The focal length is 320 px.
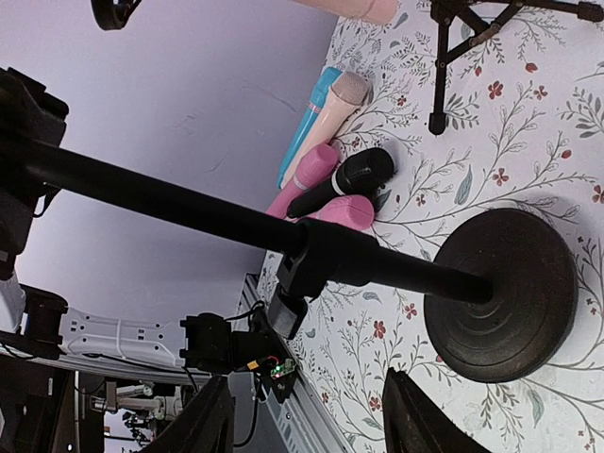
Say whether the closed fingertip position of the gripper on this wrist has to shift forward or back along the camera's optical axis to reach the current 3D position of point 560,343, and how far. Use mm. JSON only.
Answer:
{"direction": "forward", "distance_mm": 42}

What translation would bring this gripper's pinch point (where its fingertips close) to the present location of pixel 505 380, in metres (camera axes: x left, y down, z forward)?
(-0.120, 0.041, 0.057)

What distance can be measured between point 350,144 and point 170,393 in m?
1.323

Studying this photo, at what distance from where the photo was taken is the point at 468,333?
0.180 meters

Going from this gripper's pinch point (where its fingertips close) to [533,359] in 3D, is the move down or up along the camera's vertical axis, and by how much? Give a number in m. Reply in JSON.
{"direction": "down", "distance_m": 0.024}

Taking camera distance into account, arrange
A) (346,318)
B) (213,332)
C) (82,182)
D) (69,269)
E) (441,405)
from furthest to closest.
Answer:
(69,269), (213,332), (346,318), (441,405), (82,182)

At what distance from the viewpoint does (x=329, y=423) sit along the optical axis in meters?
0.336

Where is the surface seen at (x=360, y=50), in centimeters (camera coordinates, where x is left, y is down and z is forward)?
(-8.9, -26.8, 44.1)

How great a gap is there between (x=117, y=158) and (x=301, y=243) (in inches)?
21.82

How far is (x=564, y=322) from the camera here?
0.130 meters

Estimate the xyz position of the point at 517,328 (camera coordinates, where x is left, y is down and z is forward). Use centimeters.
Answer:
(-12.5, 6.1, 15.2)

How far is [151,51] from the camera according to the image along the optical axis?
49.6 centimetres

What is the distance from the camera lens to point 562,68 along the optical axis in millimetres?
166

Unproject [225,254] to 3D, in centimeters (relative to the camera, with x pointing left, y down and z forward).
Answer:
(16.7, 6.4, 67.6)

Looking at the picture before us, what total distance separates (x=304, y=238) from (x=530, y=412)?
192 millimetres

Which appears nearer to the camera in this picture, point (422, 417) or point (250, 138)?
point (422, 417)

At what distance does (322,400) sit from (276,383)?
4.51 inches

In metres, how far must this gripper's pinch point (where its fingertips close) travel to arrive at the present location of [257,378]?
0.519

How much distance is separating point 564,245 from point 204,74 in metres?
0.608

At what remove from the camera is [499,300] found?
0.167m

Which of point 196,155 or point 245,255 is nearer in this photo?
point 196,155

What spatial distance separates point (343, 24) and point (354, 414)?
0.614m

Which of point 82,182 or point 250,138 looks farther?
point 250,138

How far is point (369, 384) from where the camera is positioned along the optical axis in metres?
0.297

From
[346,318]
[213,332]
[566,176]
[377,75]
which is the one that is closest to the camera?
[566,176]

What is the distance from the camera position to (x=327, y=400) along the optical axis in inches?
13.78

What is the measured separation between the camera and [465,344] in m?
0.180
